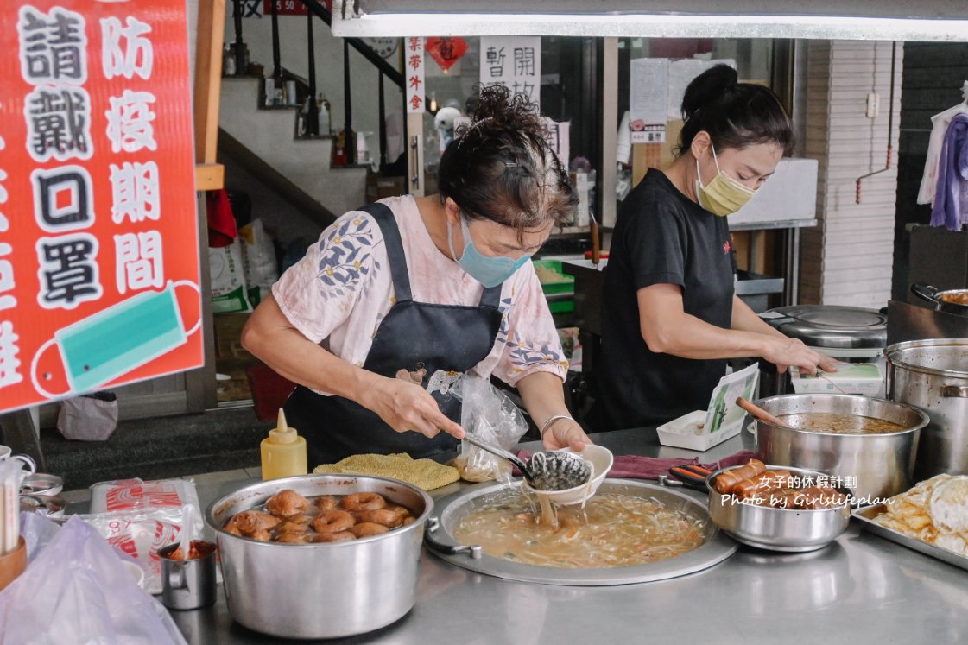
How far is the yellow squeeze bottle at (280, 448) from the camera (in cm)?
206.8
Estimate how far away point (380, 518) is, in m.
1.737
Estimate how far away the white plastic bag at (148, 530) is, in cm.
185.4
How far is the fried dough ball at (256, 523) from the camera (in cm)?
169.0
